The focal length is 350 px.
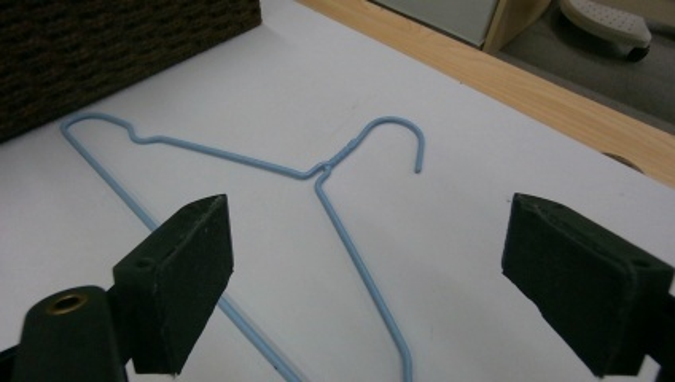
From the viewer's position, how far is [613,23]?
1317mm

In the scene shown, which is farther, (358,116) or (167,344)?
(358,116)

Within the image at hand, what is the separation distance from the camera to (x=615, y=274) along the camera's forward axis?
6.6cm

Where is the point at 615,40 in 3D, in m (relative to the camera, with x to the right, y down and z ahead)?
(1.071, -0.578, 1.322)

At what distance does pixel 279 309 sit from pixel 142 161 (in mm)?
163

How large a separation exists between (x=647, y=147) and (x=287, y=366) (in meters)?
0.338

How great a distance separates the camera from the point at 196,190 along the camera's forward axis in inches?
9.80

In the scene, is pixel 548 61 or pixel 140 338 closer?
pixel 140 338

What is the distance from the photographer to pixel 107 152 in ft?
0.892

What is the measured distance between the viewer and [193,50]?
1.124 feet

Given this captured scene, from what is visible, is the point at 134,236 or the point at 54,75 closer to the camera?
the point at 134,236

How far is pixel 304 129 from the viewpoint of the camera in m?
0.286

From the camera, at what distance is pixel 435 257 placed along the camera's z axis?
0.712 feet

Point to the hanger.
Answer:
(319, 171)

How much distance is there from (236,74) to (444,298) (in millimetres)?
271

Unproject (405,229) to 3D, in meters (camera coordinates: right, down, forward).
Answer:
(0.045, 0.026, 0.229)

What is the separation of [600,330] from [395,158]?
204mm

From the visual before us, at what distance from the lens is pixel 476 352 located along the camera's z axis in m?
0.183
